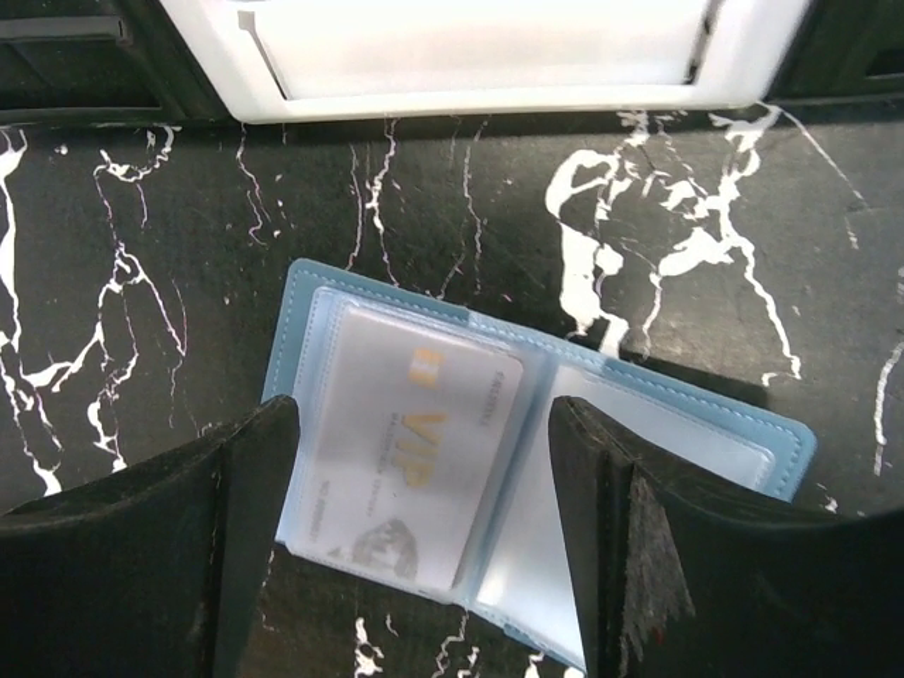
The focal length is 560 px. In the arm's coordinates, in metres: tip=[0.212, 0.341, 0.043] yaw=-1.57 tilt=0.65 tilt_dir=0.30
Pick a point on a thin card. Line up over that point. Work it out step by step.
Thin card: pixel (418, 399)
Where the gripper would land: (436, 386)
Error right in the image ≈ -0.006 m
Error up in the image ≈ -0.005 m
Image right, in the arm's axes = (cos(yaw), sin(yaw)) = (cos(-1.57), sin(-1.57)) = (0.001, -1.000)
Image up, in the arm's axes = (-sin(yaw), cos(yaw)) = (1.000, 0.001)
Move = error right × image right + error up × image up = -0.006 × (0.001, -1.000) + (-0.005) × (1.000, 0.001) = (-0.005, 0.006) m
Target = tip + move = (0.212, 0.341) + (-0.005, 0.006) = (0.207, 0.347) m
Distance to move = √((-0.005)² + 0.006²) = 0.008 m
Already lined up (within 0.02 m)? 0.008 < 0.02, so yes
